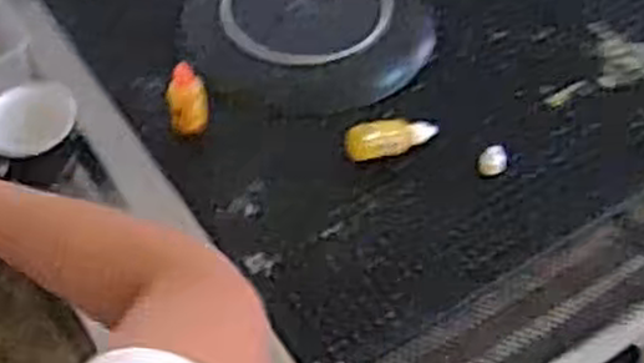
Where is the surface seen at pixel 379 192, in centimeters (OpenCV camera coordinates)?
(5.2, 1.0, 85.7)

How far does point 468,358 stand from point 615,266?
153mm

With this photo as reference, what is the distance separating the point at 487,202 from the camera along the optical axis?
84.7 cm

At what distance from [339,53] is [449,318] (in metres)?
0.318

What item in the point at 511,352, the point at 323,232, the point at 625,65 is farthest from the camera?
the point at 625,65

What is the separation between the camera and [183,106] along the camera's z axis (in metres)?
0.876

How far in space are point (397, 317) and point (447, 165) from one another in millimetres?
167

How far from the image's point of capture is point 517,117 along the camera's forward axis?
911 mm

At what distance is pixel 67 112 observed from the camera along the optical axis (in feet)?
2.884

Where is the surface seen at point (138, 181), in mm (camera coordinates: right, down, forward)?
(-167, 0, 870)

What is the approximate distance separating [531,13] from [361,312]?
1.302 feet

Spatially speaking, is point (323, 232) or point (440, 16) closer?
point (323, 232)

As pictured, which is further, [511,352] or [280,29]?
[280,29]

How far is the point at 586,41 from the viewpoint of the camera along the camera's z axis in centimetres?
96.2

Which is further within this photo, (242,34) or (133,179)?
(242,34)

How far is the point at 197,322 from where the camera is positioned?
527mm

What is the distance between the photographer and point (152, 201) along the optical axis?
85.6 cm

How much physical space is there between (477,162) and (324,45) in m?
0.210

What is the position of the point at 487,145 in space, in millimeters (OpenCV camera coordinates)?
(153, -33, 880)

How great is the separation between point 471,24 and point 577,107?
0.143 m

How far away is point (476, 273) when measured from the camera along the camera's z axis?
80.3 cm

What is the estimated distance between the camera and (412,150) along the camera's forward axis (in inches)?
34.53

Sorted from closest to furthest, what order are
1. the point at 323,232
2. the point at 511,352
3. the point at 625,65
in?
the point at 511,352 < the point at 323,232 < the point at 625,65
